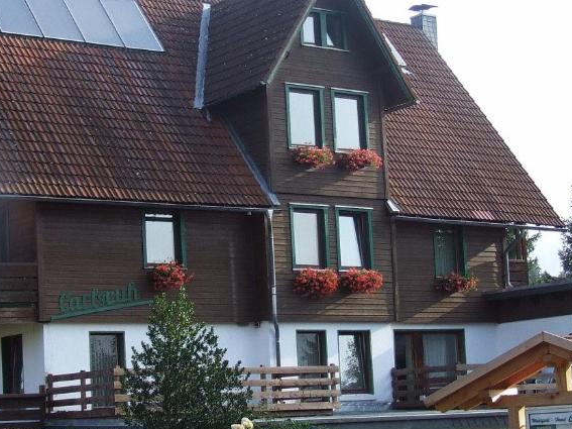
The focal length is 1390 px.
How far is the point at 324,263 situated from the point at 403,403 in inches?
157

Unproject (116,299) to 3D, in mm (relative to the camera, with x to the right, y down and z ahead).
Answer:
(-3782, 1891, 30950)

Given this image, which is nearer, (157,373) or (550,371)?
(157,373)

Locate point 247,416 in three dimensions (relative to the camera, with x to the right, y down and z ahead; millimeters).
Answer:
(-627, 3297, 22585)

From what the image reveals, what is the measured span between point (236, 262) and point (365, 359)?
14.7 ft

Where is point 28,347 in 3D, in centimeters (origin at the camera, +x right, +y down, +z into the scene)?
(-569, 295, 3066)

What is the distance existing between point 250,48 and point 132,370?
46.0ft

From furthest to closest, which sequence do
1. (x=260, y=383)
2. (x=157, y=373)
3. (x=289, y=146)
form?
1. (x=289, y=146)
2. (x=260, y=383)
3. (x=157, y=373)

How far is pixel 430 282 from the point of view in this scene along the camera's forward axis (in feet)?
119

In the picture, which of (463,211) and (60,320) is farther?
(463,211)

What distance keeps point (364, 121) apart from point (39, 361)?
10.6 meters

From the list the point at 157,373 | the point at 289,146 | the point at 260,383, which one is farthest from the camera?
the point at 289,146

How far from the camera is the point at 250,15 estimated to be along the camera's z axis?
35.7 m

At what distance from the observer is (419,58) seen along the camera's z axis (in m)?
41.9

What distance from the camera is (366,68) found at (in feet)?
117

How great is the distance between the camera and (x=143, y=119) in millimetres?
32925

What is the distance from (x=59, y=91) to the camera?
32.3m

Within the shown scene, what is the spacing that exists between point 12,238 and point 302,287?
270 inches

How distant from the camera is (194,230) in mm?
32493

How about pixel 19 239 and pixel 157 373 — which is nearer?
pixel 157 373

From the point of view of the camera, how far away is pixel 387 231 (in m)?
35.4

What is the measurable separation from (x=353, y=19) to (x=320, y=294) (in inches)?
283

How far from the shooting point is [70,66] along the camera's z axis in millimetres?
33239
